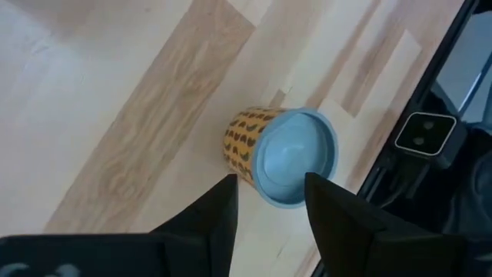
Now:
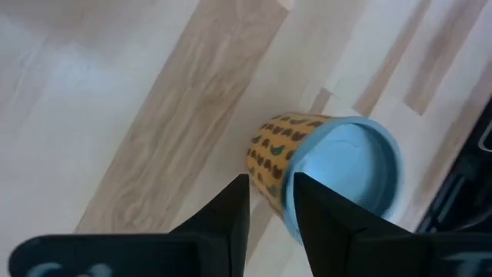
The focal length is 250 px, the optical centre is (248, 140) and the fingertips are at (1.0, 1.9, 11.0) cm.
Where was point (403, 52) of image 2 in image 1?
[342, 66]
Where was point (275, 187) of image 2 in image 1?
[248, 155]
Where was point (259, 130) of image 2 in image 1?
[235, 116]
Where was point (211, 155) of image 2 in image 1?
[189, 135]
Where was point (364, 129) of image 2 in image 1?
[312, 118]
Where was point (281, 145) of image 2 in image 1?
[254, 126]
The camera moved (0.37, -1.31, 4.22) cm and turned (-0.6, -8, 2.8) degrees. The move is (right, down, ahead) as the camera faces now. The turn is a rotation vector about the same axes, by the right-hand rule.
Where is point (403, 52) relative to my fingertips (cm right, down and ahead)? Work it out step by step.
In image 1: (342, 66)
Lens distortion: small, but there's too little parallax to triangulate reliably
Depth ≈ 19.5 cm
Right of the camera ≈ 12.2 cm
Down from the camera ≈ -7.0 cm
Offset = (right, down, depth) − fingertips = (12.2, -7.0, 19.5) − (1.0, 1.9, 11.0) = (11.2, -8.9, 8.5) cm
Between the fingers? no
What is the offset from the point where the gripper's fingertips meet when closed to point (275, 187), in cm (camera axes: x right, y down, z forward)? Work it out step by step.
In image 1: (248, 155)
Lens distortion: small
With the camera's turn undone = (248, 155) rotated by (0.6, 8, -2.8) degrees = (284, 152)
Parallax in y = 152 − 187 = -35 px
Pixels from centre = 152 − 140 = 12 px
Depth = (focal length × move down − pixels from centre × move ahead) / parallax = (250 × (-1.31) − 12 × 4.22) / (-35) = (-327.5 − 50.64) / (-35) = -378.14 / (-35) = 10.8 cm
Right of the camera = (x − centre x) × depth / focal length = (275 − 248) × 10.8 / 250 = 1.2 cm
Down from the camera = (y − centre y) × depth / focal length = (187 − 140) × 10.8 / 250 = 2.0 cm
Offset = (right, down, depth) − fingertips = (1.2, 2.0, 10.8) − (1.0, 1.9, 11.0) = (0.2, 0.1, -0.2) cm
Between the fingers? yes
